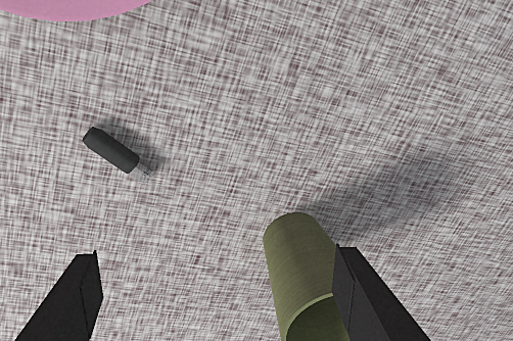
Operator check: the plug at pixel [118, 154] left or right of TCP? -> That's left.
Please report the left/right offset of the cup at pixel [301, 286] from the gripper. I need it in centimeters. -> Looks like 5.7 cm right.
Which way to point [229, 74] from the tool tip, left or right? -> Right, no doubt.
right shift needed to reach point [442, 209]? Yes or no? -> Yes
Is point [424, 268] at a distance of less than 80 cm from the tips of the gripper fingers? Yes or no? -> Yes
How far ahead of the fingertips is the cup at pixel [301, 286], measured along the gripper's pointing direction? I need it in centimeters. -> Around 11.2 cm to go.
